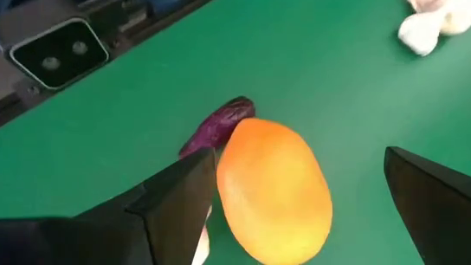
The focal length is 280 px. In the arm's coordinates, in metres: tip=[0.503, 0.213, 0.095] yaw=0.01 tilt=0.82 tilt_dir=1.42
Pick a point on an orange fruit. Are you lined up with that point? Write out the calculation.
Orange fruit: at (274, 190)
Spot straight below the gripper: (285, 173)
Gap right in the picture ≈ -0.005 m
Gap up in the picture ≈ -0.008 m
Picture right, in the arm's axes = (cos(yaw), sin(yaw)) = (cos(0.01), sin(0.01)) = (1.000, 0.010)
Picture up, in the arm's axes = (-sin(yaw), cos(yaw)) = (-0.010, 1.000)
Move = gap right × picture right + gap up × picture up = -0.005 × (1.000, 0.010) + (-0.008) × (-0.010, 1.000) = (-0.005, -0.008) m
New position = tip + move = (0.503, 0.213) + (-0.005, -0.008) = (0.498, 0.205) m
Length of the move = √((-0.005)² + (-0.008)²) = 0.009 m
Lined up (within 0.02 m)? 0.009 < 0.02, so yes
